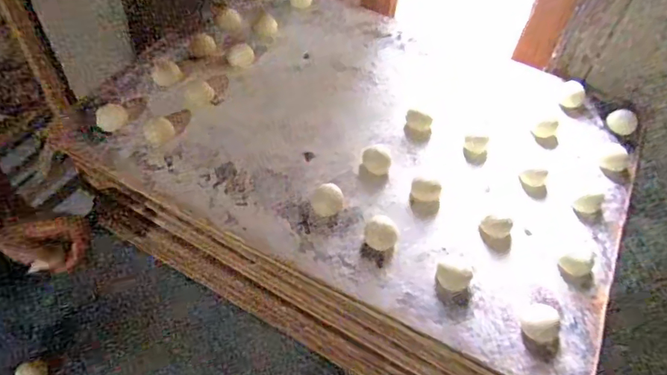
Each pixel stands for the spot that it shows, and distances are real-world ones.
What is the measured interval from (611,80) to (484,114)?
0.187 m

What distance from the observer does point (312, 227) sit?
0.499m

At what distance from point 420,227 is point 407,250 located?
34mm

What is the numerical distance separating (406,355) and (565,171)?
0.283m

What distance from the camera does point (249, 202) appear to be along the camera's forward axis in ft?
1.676

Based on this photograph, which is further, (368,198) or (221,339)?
(221,339)

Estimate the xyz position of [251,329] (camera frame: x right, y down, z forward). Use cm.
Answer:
(-10.3, 17.8, 60.6)

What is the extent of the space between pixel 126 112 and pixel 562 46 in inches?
22.39

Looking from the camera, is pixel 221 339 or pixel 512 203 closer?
pixel 512 203

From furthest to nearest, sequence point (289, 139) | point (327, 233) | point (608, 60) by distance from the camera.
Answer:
point (608, 60) → point (289, 139) → point (327, 233)

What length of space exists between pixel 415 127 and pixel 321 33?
0.219 metres

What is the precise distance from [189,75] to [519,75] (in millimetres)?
444

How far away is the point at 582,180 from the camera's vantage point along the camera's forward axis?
557 mm

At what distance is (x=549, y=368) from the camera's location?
422mm

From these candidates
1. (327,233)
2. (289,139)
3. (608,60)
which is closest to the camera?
(327,233)

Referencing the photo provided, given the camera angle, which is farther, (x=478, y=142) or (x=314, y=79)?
(x=314, y=79)

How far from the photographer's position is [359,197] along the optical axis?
0.525 meters

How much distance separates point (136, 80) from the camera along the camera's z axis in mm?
605

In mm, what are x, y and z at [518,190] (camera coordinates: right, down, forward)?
(208, 3, 544)

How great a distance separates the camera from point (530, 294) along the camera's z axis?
463 mm

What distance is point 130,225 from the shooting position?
0.610 m

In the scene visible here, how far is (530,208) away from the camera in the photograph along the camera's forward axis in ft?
1.737

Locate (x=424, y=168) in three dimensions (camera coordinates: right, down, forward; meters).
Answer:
(0.103, -0.022, 0.552)
